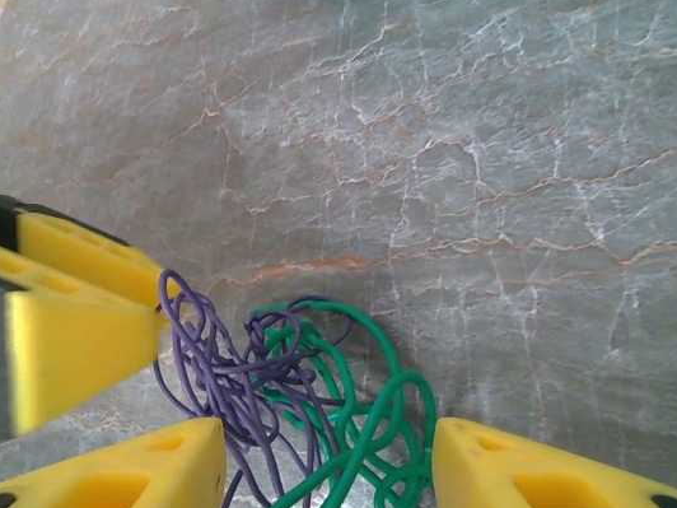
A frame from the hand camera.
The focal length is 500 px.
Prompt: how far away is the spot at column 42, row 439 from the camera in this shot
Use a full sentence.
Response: Seen from the camera, the spot at column 42, row 439 lies at a depth of 263 mm.

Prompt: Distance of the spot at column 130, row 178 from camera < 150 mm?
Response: no

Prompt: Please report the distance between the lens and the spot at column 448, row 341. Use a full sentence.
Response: The spot at column 448, row 341 appears at a camera distance of 150 mm.

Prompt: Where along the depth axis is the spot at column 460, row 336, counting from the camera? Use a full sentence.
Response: The estimated depth of the spot at column 460, row 336 from the camera is 149 mm.

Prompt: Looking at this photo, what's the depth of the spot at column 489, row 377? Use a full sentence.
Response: In camera coordinates, the spot at column 489, row 377 has a depth of 141 mm.

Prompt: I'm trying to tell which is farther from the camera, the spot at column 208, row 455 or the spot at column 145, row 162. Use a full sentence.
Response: Between the spot at column 208, row 455 and the spot at column 145, row 162, the one lying at greater depth is the spot at column 145, row 162.

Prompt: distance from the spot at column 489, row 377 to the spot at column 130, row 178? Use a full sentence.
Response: From the spot at column 489, row 377 to the spot at column 130, row 178 it is 228 mm.

